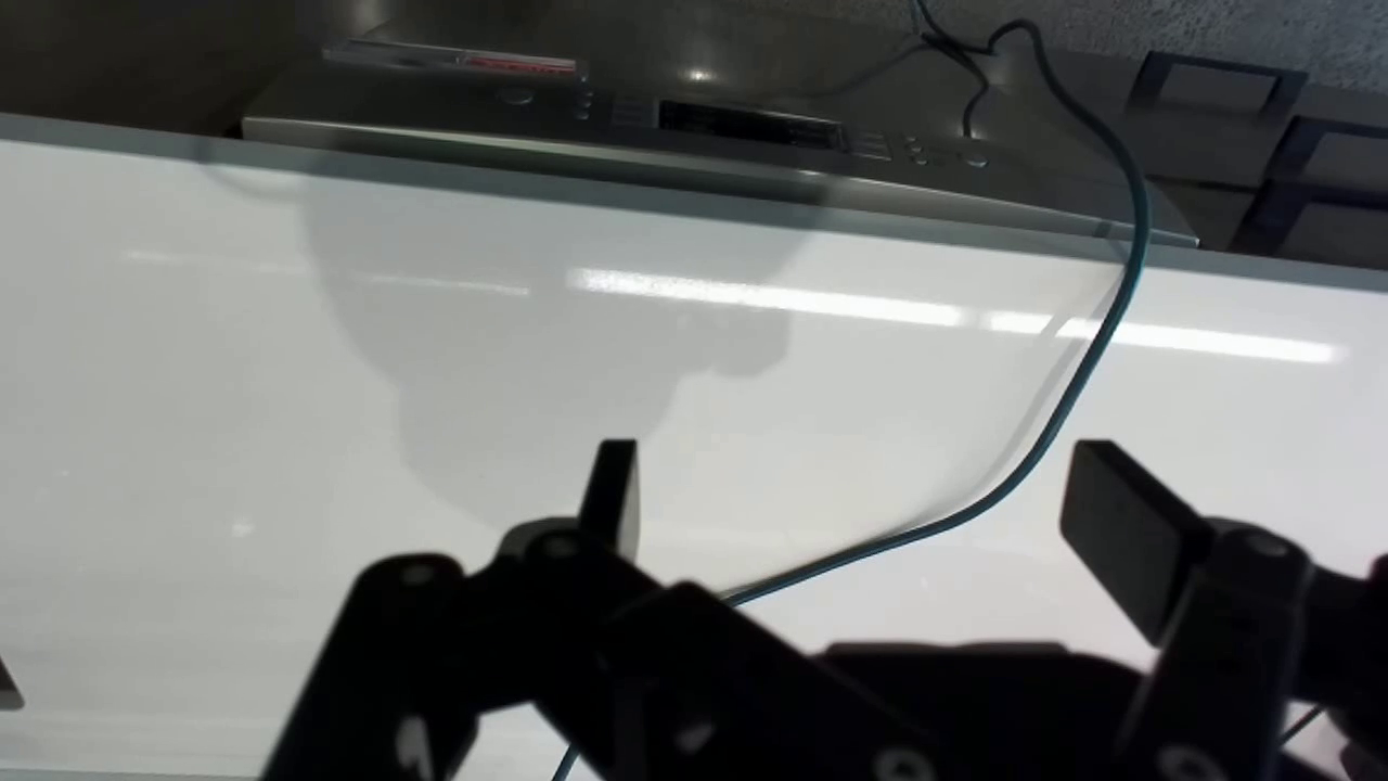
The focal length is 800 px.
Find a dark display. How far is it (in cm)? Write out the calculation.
Position in the image: (686, 117)
Edge pixels: (659, 114), (841, 137)
Span in the image = √((841 − 659)² + (137 − 114)²) = 183 px
Actual span ≈ 11.9 cm
Depth = focal length × actual span / span in the image = 800 × 11.9 / 183 = 52.0 cm
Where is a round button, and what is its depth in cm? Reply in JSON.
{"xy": [517, 95], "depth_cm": 49.9}
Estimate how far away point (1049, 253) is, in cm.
46.7
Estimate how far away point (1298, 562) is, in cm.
11.2
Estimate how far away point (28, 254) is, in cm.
44.0
